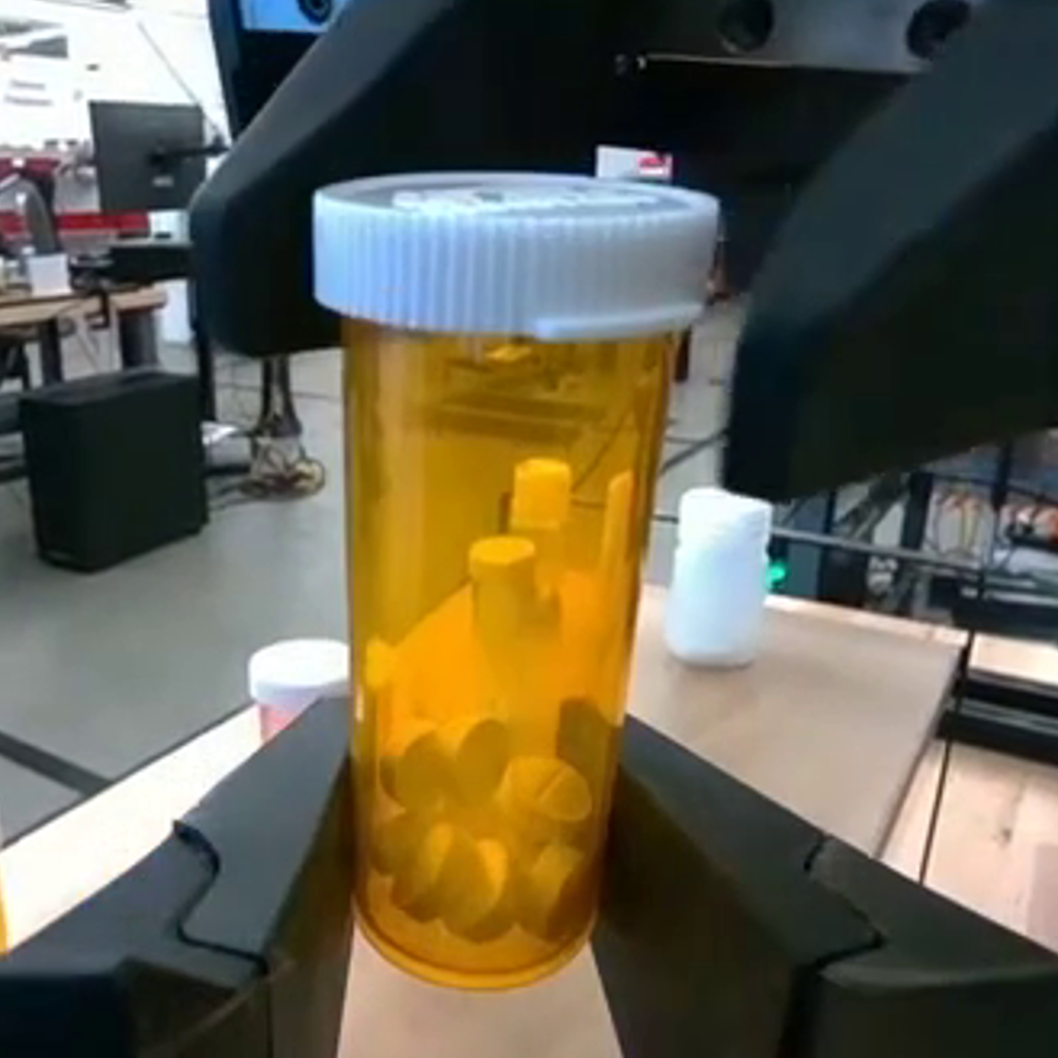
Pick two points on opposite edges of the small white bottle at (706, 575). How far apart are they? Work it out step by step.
Actual span: about 3.7 cm
Endpoints: (669, 570), (771, 585)
Apparent span = sqrt((771 - 669)^2 + (585 - 570)^2) = 103 px
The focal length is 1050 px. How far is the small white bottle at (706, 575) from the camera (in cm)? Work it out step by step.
Depth = focal length * actual span / apparent span = 1050 * 3.7 / 103 = 37.7 cm
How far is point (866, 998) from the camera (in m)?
0.05
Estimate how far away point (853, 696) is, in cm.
36.1
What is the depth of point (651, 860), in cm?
8.1
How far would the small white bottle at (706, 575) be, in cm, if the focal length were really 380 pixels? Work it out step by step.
Depth = focal length * actual span / apparent span = 380 * 3.7 / 103 = 13.7 cm
